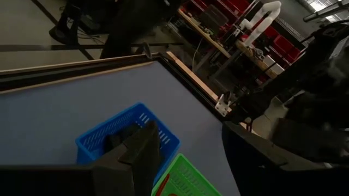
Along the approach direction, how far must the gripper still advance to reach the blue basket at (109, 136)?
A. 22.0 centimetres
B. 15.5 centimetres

B. 15.5 centimetres

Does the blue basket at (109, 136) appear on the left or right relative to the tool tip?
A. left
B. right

A. left

